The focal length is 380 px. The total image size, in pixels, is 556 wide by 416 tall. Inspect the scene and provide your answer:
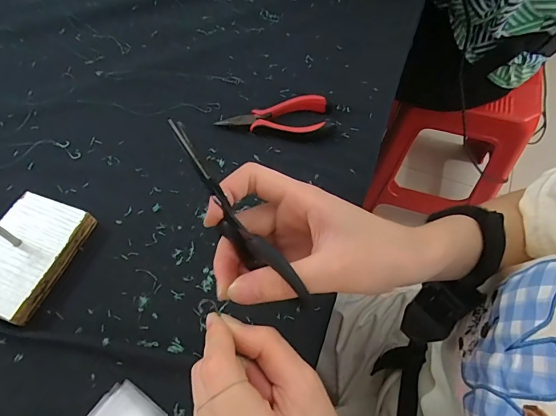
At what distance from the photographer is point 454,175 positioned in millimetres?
1225

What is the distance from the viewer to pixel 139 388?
0.275 m

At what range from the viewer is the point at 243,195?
21.2 cm

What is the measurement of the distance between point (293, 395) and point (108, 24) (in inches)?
19.18

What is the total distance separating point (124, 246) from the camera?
33.4 centimetres

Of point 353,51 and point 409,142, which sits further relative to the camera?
point 409,142

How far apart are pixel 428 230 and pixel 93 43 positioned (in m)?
0.444

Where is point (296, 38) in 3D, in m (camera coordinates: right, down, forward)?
(0.022, -0.204, 0.454)

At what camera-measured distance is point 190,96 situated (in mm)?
414

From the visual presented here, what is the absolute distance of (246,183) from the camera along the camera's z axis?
0.211m

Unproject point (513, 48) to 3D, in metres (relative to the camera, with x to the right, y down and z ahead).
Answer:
(0.369, -0.251, 0.595)

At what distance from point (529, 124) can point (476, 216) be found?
2.171 feet

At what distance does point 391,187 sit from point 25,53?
84.1cm

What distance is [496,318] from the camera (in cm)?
24.5

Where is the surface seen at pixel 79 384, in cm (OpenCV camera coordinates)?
(-14.6, 13.0, 27.9)

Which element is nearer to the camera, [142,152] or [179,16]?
[142,152]

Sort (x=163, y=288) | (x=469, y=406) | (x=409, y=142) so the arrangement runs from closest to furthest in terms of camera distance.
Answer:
(x=469, y=406) → (x=163, y=288) → (x=409, y=142)

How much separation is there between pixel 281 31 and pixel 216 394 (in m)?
0.424

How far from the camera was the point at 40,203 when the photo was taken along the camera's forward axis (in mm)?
336

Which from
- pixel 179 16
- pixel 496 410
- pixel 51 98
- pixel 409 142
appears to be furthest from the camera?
pixel 409 142

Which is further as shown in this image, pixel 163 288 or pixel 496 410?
pixel 163 288

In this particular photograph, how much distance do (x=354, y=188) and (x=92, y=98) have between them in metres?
0.302

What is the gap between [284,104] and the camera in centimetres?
38.8
